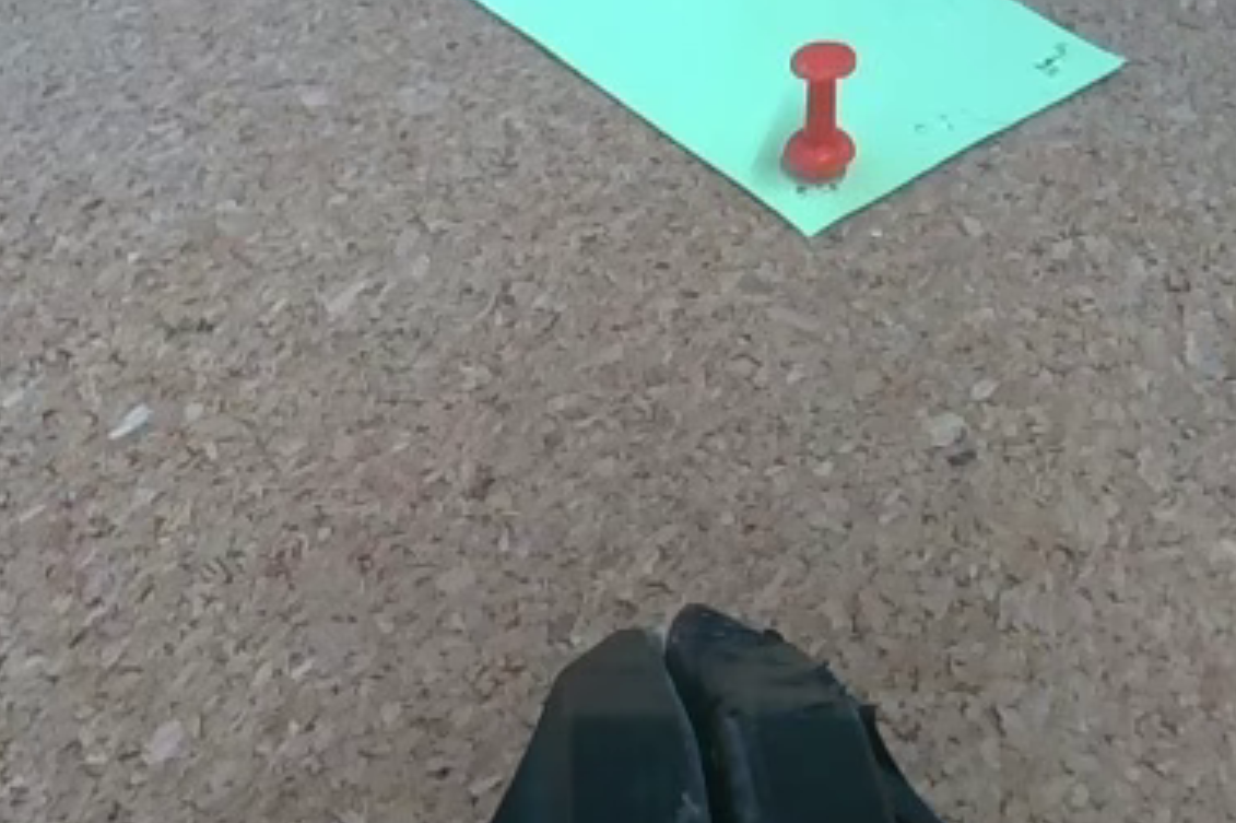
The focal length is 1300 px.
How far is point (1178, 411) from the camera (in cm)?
12.4
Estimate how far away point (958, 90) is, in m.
0.155
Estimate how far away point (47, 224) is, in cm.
14.3
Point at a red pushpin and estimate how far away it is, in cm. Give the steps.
Position in the image: (821, 109)
Edges: (817, 40), (817, 185)
Span in pixels = 185 − 40 = 145 px
Actual span ≈ 1.5 cm
Depth = focal length × actual span / span in pixels = 1300 × 1.5 / 145 = 13.4 cm
